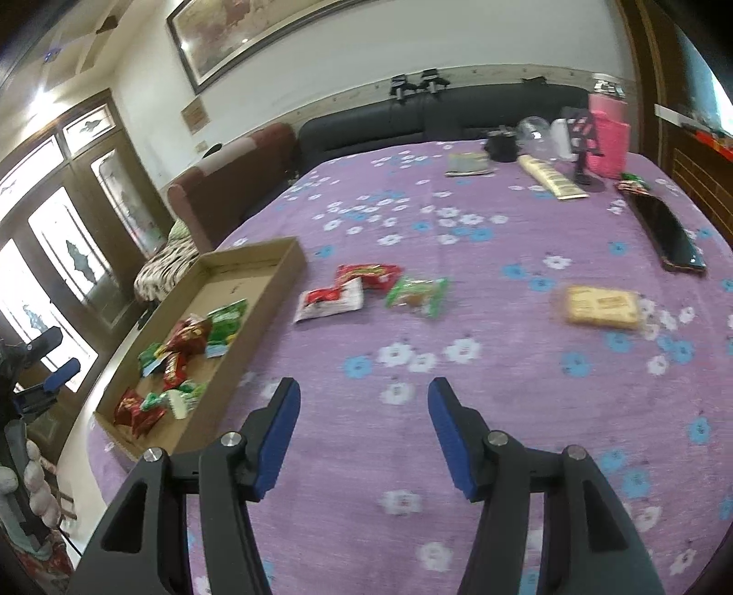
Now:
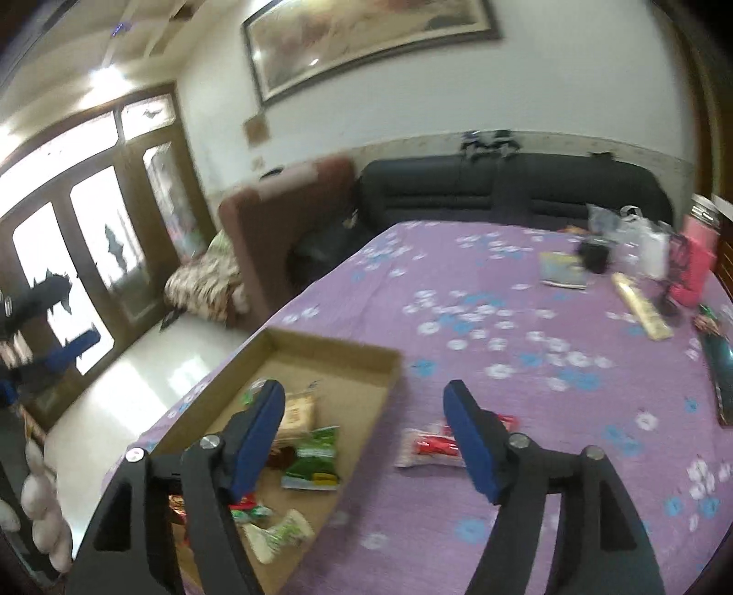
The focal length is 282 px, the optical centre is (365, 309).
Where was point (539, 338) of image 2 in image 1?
[432, 210]
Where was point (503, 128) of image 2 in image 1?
[430, 68]
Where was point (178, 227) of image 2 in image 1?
[137, 227]
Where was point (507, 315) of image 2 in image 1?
[404, 201]
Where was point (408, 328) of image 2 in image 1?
[315, 229]
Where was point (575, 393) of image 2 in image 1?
[466, 243]
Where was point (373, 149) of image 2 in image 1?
[307, 110]
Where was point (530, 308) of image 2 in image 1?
[428, 193]
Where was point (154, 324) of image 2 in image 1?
[132, 327]
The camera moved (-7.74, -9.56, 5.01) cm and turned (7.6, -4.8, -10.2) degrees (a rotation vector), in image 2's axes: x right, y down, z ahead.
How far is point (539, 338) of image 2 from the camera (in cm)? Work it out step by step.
Same point in image 1: (432, 210)
Lens distortion: too large to triangulate
Depth: about 29.1 cm
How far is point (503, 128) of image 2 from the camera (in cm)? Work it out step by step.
Same point in image 1: (430, 68)
Lens distortion: too large to triangulate
Depth: about 114.9 cm
